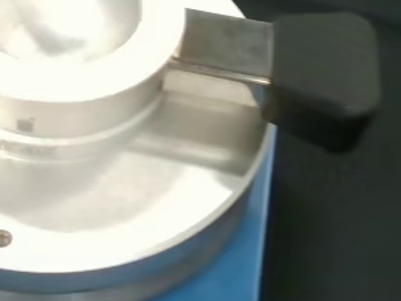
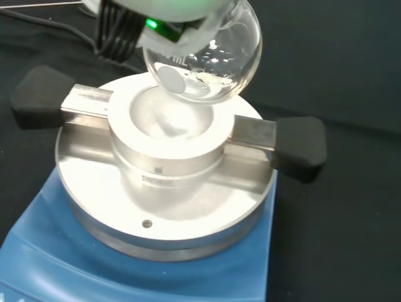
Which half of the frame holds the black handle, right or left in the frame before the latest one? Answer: Right.
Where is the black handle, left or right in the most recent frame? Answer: Right.
